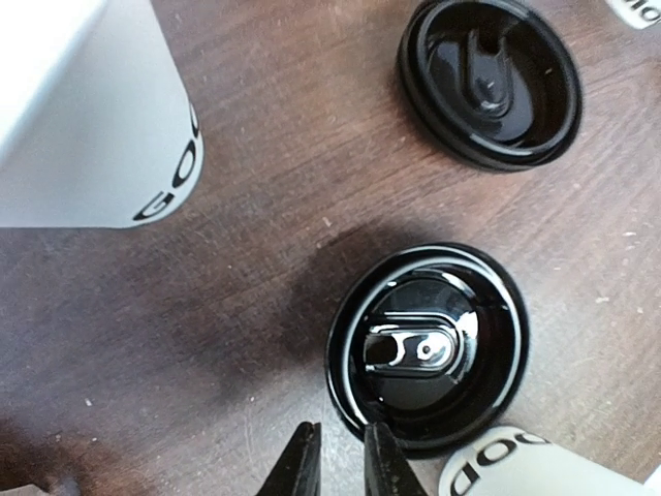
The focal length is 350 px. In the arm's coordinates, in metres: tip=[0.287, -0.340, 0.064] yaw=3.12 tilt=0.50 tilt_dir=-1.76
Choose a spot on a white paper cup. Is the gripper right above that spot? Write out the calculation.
White paper cup: at (510, 462)
Spot straight below the gripper: (336, 407)
Error right in the picture ~ 0.071 m
Error up in the picture ~ -0.029 m
Picture right, in the arm's axes = (cos(yaw), sin(yaw)) = (cos(3.12), sin(3.12)) = (-1.000, 0.022)
Picture up, in the arm's axes = (-sin(yaw), cos(yaw)) = (-0.022, -1.000)
Move = error right * picture right + error up * picture up = 0.071 * (-1.000, 0.022) + (-0.029) * (-0.022, -1.000) = (-0.070, 0.031) m
New position = tip + move = (0.287, -0.340) + (-0.070, 0.031) = (0.217, -0.309) m
Distance to move = sqrt((-0.070)**2 + 0.031**2) = 0.077 m
Lined up (within 0.02 m)? 0.077 >= 0.02, so no
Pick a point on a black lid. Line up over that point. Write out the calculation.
Black lid: at (490, 76)
Spot straight below the gripper: (336, 407)
Error right in the picture ~ 0.070 m
Error up in the picture ~ 0.141 m
Picture right, in the arm's axes = (cos(yaw), sin(yaw)) = (cos(3.12), sin(3.12)) = (-1.000, 0.022)
Picture up, in the arm's axes = (-sin(yaw), cos(yaw)) = (-0.022, -1.000)
Move = error right * picture right + error up * picture up = 0.070 * (-1.000, 0.022) + 0.141 * (-0.022, -1.000) = (-0.073, -0.139) m
New position = tip + move = (0.287, -0.340) + (-0.073, -0.139) = (0.214, -0.479) m
Distance to move = sqrt((-0.073)**2 + (-0.139)**2) = 0.157 m
Lined up already (within 0.02 m)? 0.157 >= 0.02, so no
